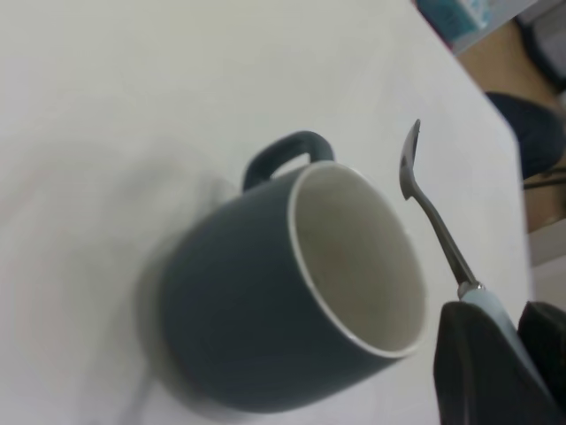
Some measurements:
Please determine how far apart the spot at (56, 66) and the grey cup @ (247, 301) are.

154 mm

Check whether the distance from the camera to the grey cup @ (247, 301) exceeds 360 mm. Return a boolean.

False

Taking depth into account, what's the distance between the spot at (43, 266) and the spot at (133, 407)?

66 mm

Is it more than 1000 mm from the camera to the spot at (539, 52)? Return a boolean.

True

